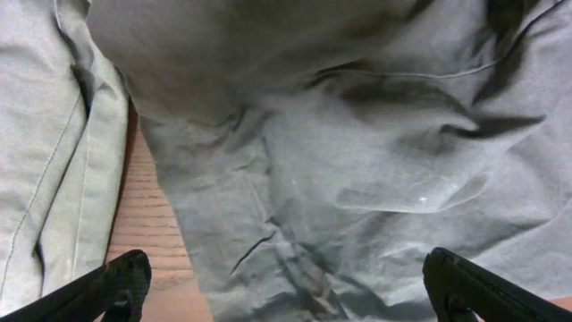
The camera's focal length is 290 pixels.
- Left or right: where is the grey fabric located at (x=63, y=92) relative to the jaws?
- Should be left.
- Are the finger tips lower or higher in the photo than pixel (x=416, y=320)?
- In the photo, the finger tips appear higher than pixel (x=416, y=320).
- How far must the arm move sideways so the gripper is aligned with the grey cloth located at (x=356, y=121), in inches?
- 1.6 in right, roughly.
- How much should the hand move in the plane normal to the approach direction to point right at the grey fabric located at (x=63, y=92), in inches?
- It's 4.3 in left and 1.6 in up.
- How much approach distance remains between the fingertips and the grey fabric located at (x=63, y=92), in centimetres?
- Estimated 7.0 cm.
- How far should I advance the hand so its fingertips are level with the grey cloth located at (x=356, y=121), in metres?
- Around 0.097 m forward.
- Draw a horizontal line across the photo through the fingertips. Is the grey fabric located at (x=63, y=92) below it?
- No.
